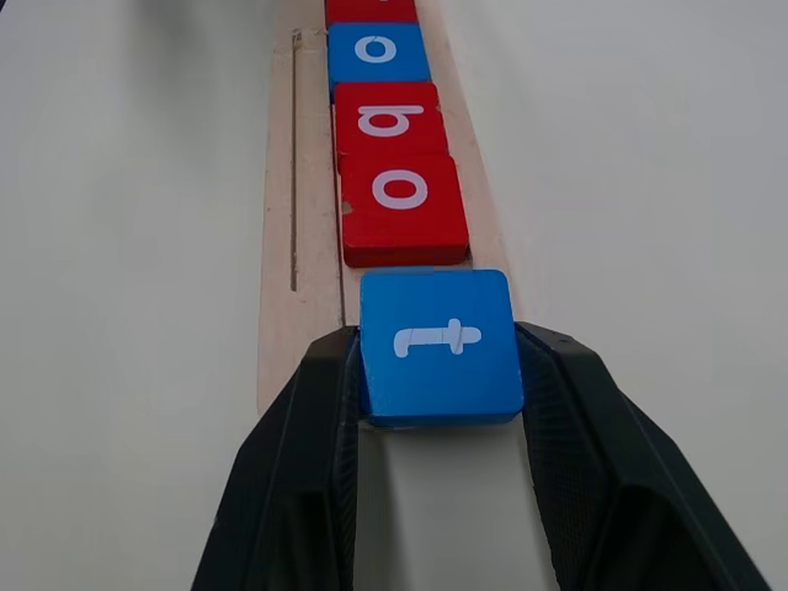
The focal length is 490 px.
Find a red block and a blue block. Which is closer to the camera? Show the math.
Red block: at (403, 214), depth ≈ 12.1 cm
Blue block: at (438, 341), depth ≈ 9.2 cm
Compare the depths: 9.2 < 12.1
Closer: blue block
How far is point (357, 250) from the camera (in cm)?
11.6
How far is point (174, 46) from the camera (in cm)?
17.1
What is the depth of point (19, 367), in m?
0.11
